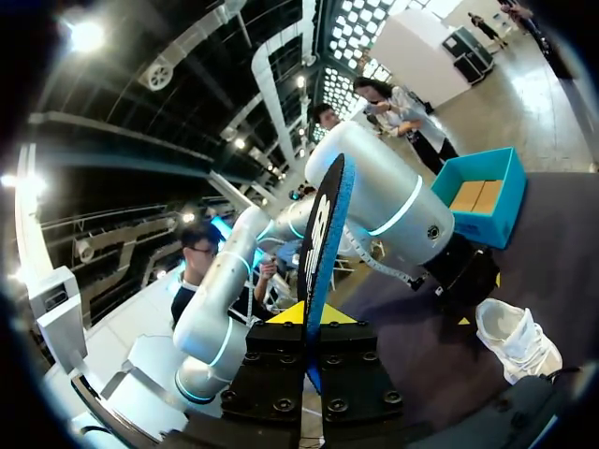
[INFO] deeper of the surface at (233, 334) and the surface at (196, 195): The surface at (196, 195).
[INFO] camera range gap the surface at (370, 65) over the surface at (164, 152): 1.04 metres.
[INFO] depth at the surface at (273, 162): 7.34 metres.
